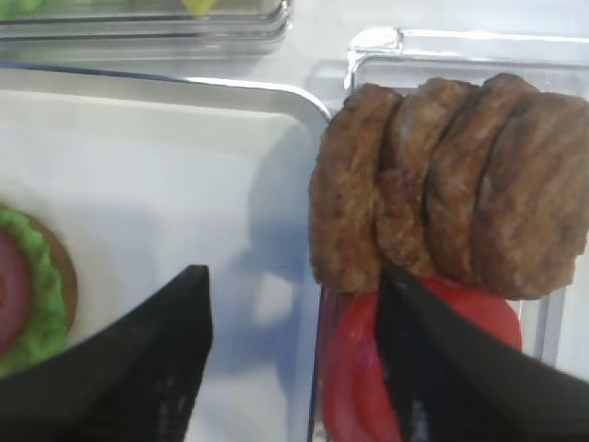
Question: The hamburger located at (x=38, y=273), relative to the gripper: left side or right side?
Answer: left

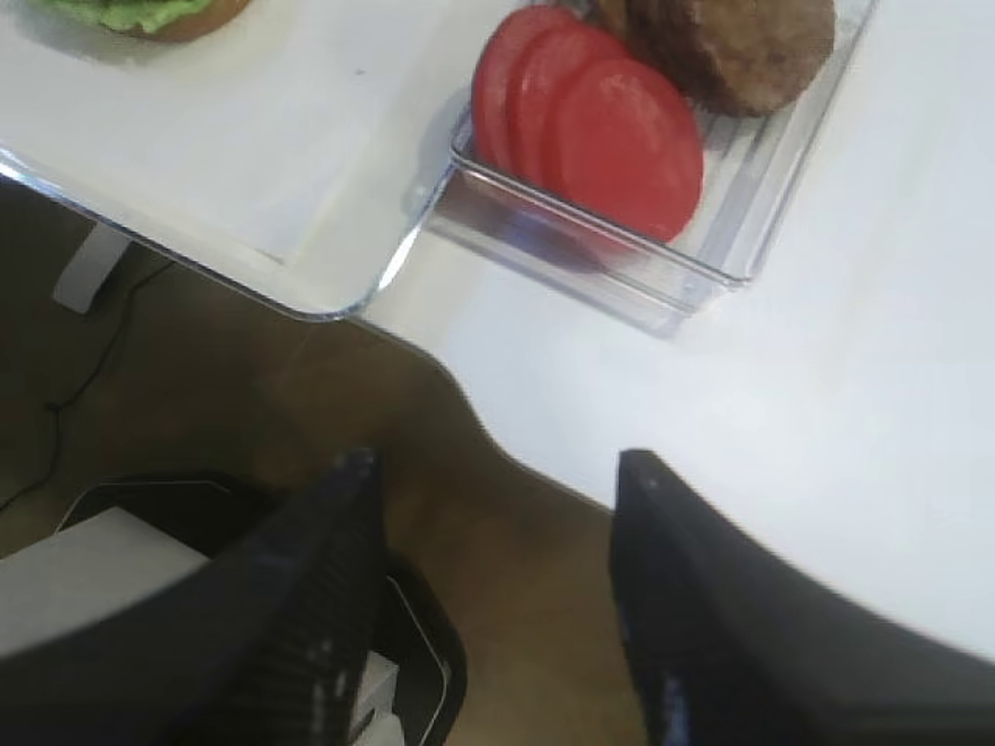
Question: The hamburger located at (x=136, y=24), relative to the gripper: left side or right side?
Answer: left

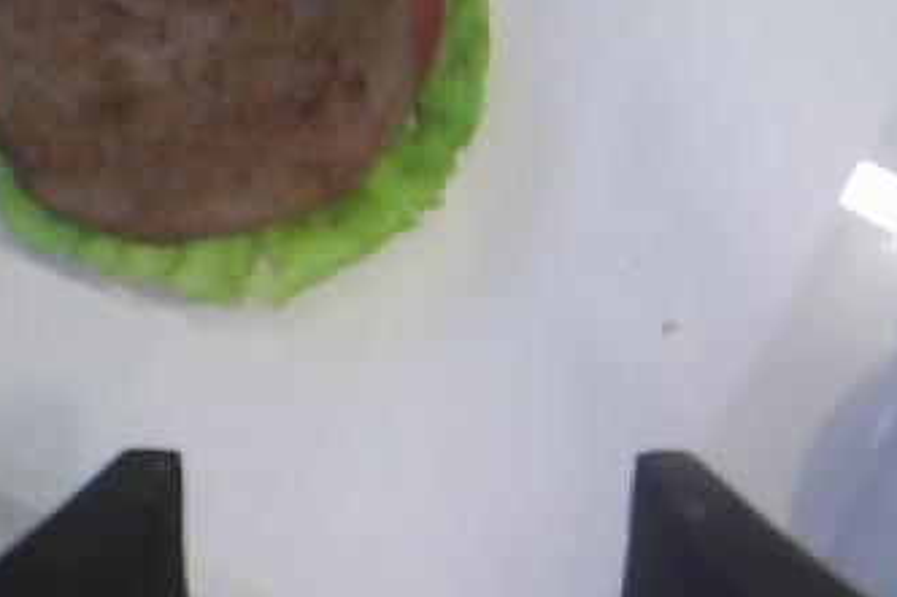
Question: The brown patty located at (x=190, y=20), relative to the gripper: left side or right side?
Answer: left

